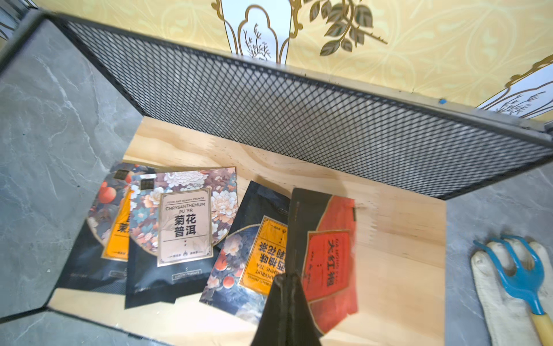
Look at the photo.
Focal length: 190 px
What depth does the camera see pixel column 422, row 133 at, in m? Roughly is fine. About 0.12 meters
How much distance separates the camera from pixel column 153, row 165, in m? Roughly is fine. About 0.17 meters
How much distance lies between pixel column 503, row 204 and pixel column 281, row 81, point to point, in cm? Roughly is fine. About 49 centimeters
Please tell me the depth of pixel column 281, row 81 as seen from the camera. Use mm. About 107 millimeters
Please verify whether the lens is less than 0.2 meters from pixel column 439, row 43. No
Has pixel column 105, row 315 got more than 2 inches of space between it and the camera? Yes
